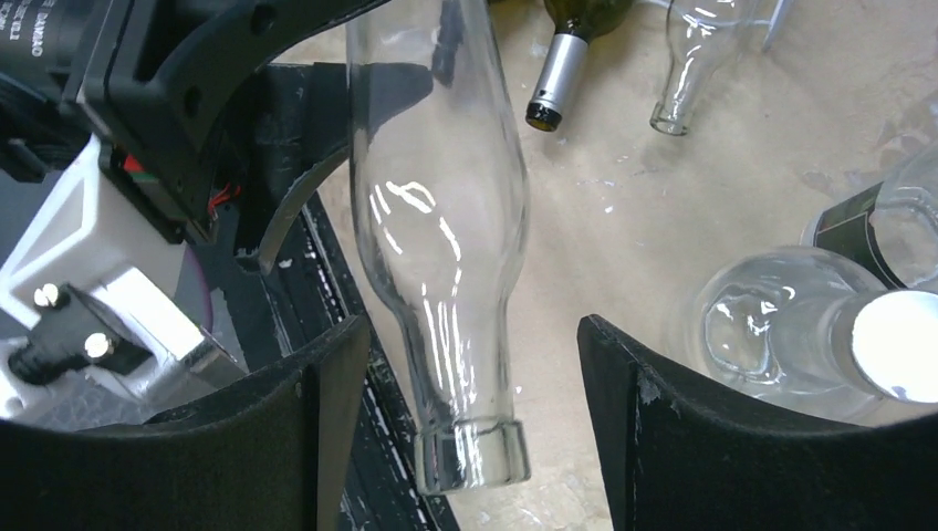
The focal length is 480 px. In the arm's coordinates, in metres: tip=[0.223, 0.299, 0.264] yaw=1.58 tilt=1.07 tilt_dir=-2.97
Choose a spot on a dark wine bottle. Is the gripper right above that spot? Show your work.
Dark wine bottle: pixel (577, 24)
Where the gripper would land: (472, 322)
Offset right in the image: about 0.025 m
Offset up in the image: about 0.232 m
Image right, in the arm's axes = (cos(yaw), sin(yaw)) = (cos(1.58), sin(1.58)) = (-0.009, 1.000)
Image up, in the arm's axes = (-sin(yaw), cos(yaw)) = (-1.000, -0.009)
Move = offset right * image right + offset up * image up = 0.025 * (-0.009, 1.000) + 0.232 * (-1.000, -0.009) = (-0.232, 0.023) m
Goal = tip + move = (0.223, 0.299) + (-0.232, 0.023) = (-0.009, 0.322) m
Length of the move = sqrt((-0.232)^2 + 0.023^2) = 0.233 m
Lined up (within 0.02 m)? 0.233 >= 0.02, so no
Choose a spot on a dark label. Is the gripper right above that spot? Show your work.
Dark label: pixel (845, 235)
Where the gripper would land: (472, 322)
Offset right in the image: about 0.173 m
Offset up in the image: about 0.055 m
Image right, in the arm's axes = (cos(yaw), sin(yaw)) = (cos(1.58), sin(1.58)) = (-0.009, 1.000)
Image up, in the arm's axes = (-sin(yaw), cos(yaw)) = (-1.000, -0.009)
Move = offset right * image right + offset up * image up = 0.173 * (-0.009, 1.000) + 0.055 * (-1.000, -0.009) = (-0.057, 0.173) m
Goal = tip + move = (0.223, 0.299) + (-0.057, 0.173) = (0.166, 0.472) m
Length of the move = sqrt((-0.057)^2 + 0.173^2) = 0.182 m
Lined up (within 0.02 m)? 0.182 >= 0.02, so no
